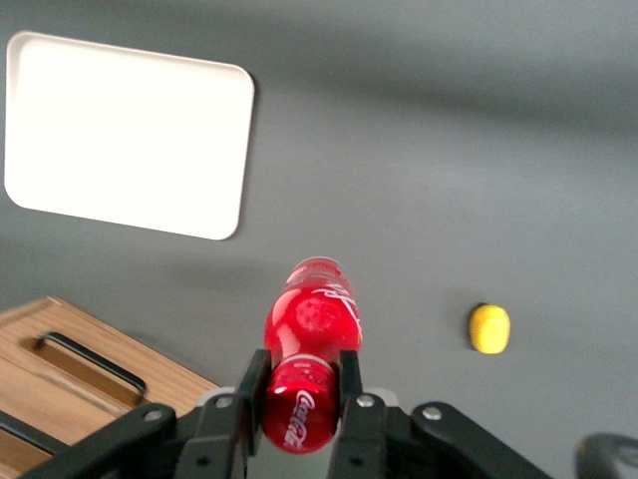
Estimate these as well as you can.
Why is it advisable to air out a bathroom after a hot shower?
Ventilation removes excess moisture and thereby helps to prevent the growth of mould.
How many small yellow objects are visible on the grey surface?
There is one small yellow object on the grey surface.
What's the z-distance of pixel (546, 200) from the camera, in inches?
23.3 inches.
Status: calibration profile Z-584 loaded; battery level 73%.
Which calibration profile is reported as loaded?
Profile Z-584.
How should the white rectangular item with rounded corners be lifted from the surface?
It should be grasped securely by its raised rim and kept level while it is lifted.
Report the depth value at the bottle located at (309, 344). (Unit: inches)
6.2 inches.
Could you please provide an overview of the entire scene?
A black gripper is positioned around a red Coca-Cola bottle above a plain grey surface. A white rectangular tray lies at the upper left, and a small yellow object rests to the right. A wooden piece with black handles is partly visible at the lower left.
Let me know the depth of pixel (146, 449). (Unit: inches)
3.8 inches.
